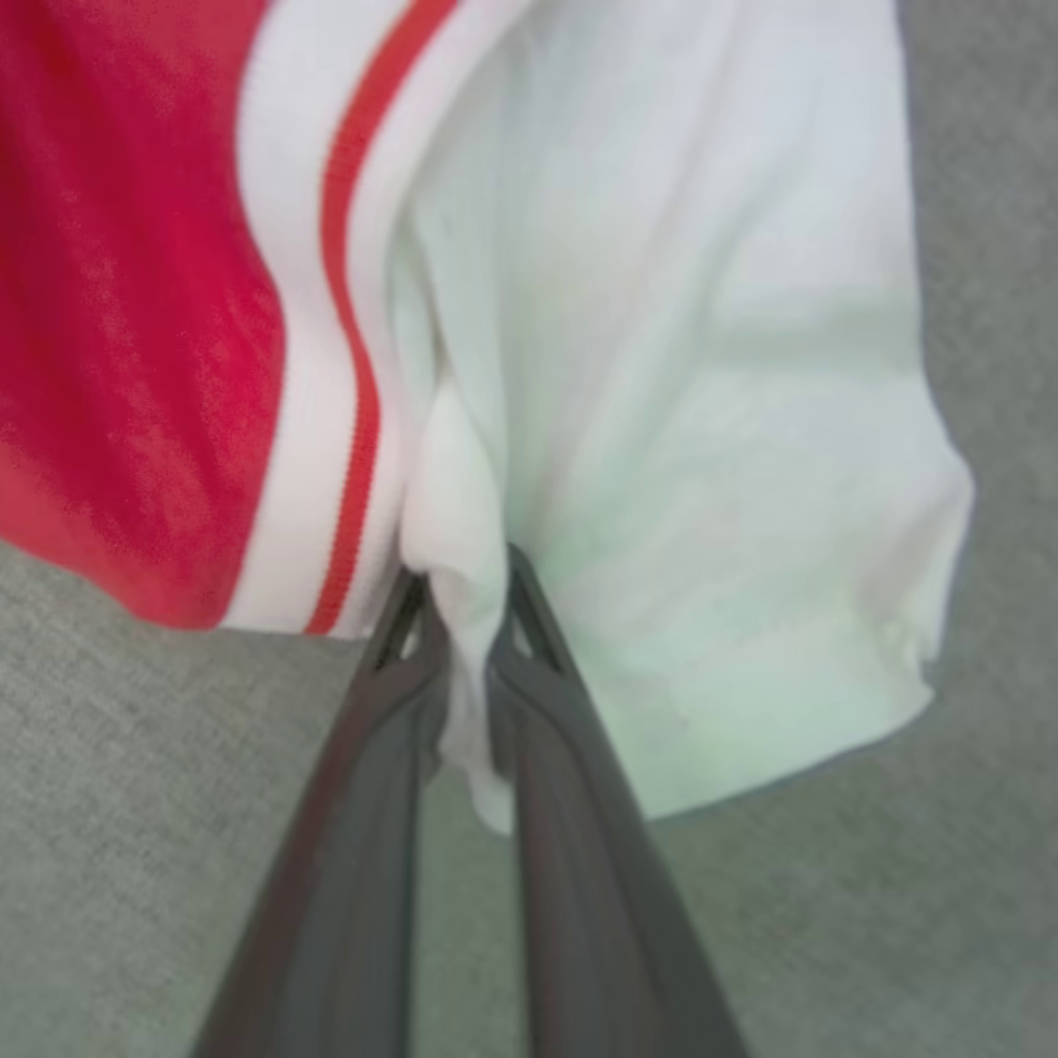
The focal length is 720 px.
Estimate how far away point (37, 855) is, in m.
0.108
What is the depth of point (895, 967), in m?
0.113
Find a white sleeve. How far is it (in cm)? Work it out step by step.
Pixel: (691, 384)
Endpoints: (426, 427), (924, 376)
Size in the image = √((924 − 426)² + (427 − 376)²) = 501 px
True size ≈ 6.9 cm
Depth = focal length × true size ÷ size in the image = 720 × 6.9 ÷ 501 = 9.9 cm
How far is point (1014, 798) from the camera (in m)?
0.109
